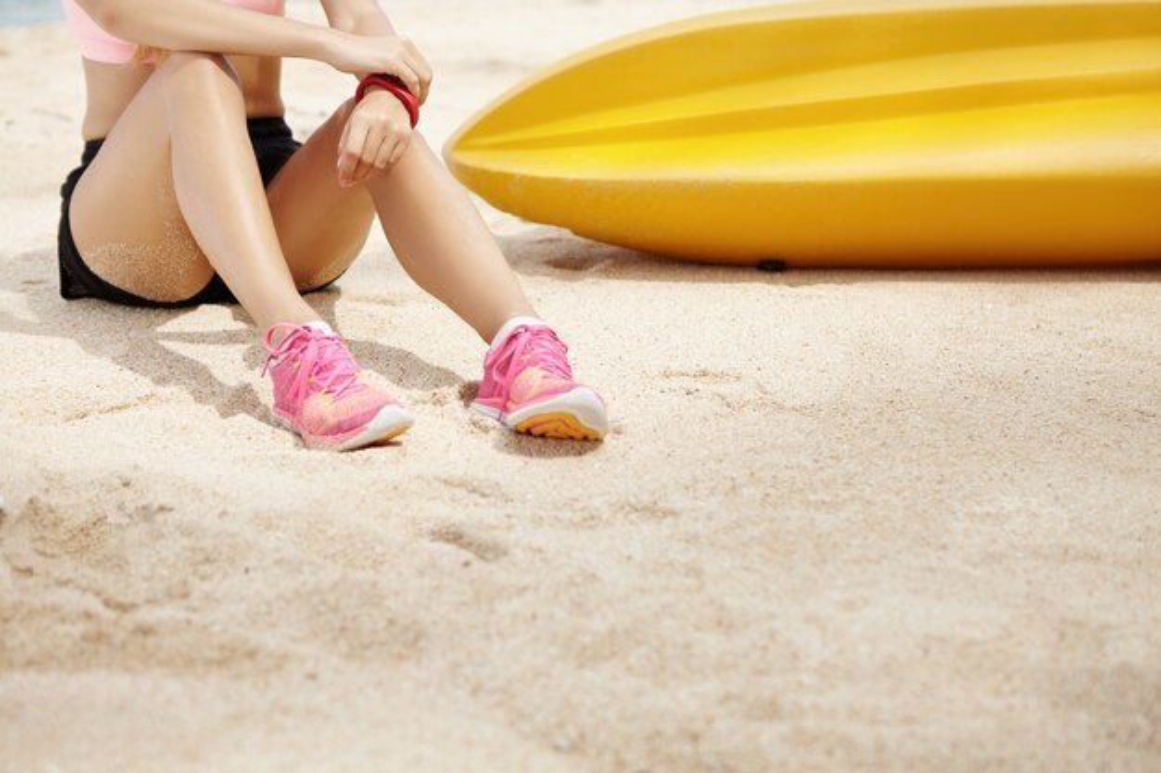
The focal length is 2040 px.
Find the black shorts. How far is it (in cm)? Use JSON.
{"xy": [216, 291], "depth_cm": 302.4}
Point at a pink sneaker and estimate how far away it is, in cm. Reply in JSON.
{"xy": [329, 392], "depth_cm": 245.1}
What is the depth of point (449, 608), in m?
2.08
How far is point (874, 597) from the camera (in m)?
2.11
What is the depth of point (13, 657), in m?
2.01
